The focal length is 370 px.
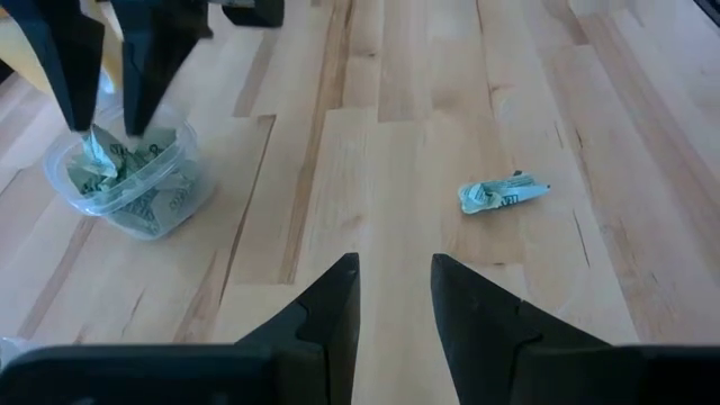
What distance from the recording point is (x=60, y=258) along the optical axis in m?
0.254

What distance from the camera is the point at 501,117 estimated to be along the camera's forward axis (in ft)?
0.880

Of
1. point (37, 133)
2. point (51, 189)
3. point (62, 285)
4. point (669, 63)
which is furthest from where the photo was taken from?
point (37, 133)

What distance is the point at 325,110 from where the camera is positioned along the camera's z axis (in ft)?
0.993

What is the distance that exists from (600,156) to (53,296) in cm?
36.8

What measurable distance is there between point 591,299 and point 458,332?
14.1 cm

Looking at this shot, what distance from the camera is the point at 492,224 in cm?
21.8

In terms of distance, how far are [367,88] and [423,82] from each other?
0.156 ft

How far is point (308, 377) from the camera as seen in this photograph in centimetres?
4.7

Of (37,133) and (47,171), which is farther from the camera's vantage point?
(37,133)

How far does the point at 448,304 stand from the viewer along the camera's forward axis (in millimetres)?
88

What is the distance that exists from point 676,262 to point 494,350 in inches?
7.35

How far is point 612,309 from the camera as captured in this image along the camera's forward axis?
18.0 centimetres

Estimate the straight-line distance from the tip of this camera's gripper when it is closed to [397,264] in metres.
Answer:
0.104

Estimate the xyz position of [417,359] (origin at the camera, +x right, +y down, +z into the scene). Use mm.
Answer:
(27, 76, 181)

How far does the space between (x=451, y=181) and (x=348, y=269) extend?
0.163m

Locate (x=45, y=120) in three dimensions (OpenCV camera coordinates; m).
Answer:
(-0.316, -0.084, 0.358)

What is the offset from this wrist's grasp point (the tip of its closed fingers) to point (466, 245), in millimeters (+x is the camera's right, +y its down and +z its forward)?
(50, 4, 103)

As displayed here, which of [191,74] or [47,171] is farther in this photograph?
[191,74]

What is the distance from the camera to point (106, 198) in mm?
202

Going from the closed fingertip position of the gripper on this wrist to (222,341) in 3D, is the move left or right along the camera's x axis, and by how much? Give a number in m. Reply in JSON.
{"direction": "left", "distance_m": 0.088}

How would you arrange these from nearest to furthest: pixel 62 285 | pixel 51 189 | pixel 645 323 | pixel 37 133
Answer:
pixel 645 323, pixel 62 285, pixel 51 189, pixel 37 133

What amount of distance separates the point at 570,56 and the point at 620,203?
0.148 meters

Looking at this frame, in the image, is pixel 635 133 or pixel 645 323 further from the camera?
pixel 635 133

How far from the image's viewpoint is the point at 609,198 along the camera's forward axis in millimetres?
216

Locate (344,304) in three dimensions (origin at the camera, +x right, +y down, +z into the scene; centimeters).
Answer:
(-0.4, 2.0, 7.3)

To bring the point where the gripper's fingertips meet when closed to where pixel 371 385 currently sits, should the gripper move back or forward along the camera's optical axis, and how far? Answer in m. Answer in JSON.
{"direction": "forward", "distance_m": 0.068}
